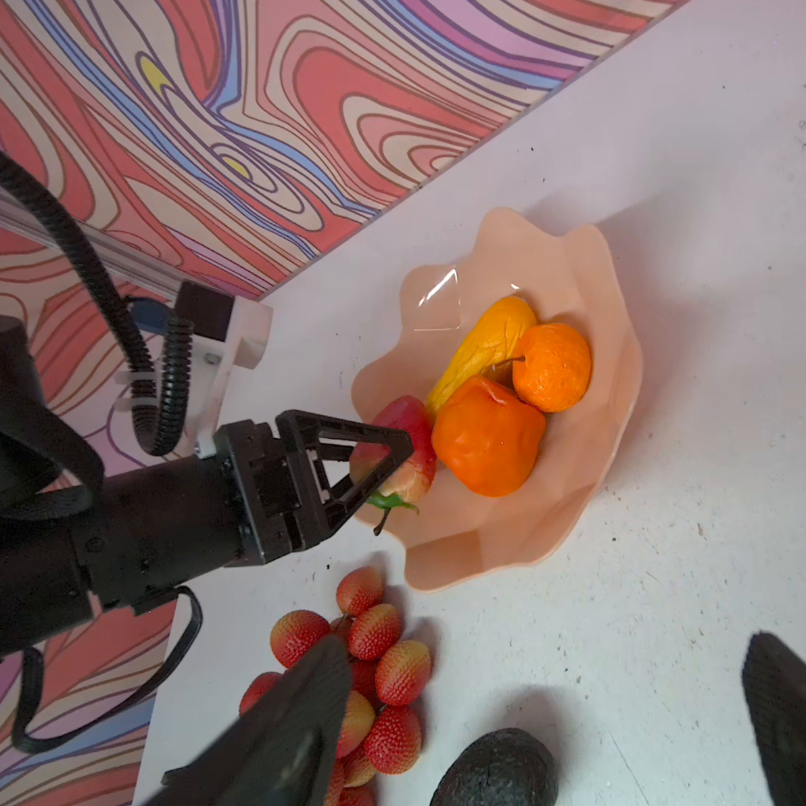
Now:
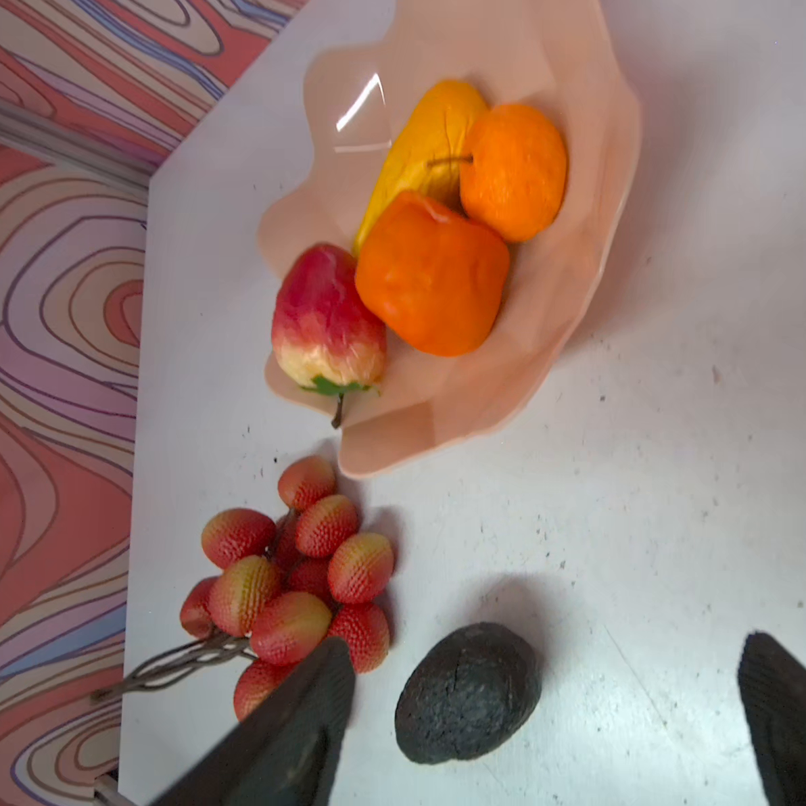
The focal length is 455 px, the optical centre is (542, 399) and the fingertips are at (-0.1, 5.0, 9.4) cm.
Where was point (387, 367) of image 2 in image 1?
[429, 490]
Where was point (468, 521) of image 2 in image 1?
[499, 635]
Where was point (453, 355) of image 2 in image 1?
[497, 496]
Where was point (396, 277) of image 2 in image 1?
[464, 441]
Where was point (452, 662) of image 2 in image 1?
[485, 760]
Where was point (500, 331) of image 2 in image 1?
[534, 478]
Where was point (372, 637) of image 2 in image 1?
[408, 738]
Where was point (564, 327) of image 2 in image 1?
[589, 488]
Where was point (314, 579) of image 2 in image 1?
[361, 680]
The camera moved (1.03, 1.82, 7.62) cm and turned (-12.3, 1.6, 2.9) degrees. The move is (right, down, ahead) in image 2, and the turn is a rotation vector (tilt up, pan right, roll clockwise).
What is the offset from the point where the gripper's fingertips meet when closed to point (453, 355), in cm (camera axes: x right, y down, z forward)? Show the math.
In image 1: (497, 496)
Lens distortion: small, but non-square pixels can throw off triangulation
Depth by eye ≈ 24.5 cm
Right of the camera ≈ -4.8 cm
Down from the camera ≈ -2.2 cm
Offset = (right, down, depth) - fingertips = (-4.8, -2.2, 24.5) - (-0.1, 5.0, 9.4) = (-4.7, -7.2, 15.1) cm
Is that point where the fingertips would close? no
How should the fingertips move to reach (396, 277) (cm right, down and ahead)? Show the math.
In image 1: (464, 441)
Lens distortion: small, but non-square pixels can throw off triangulation
Depth by eye ≈ 21.3 cm
Right of the camera ≈ -6.8 cm
Down from the camera ≈ -5.4 cm
Offset = (right, down, depth) - fingertips = (-6.8, -5.4, 21.3) - (-0.1, 5.0, 9.4) = (-6.7, -10.4, 11.9) cm
Is that point where the fingertips would close? no
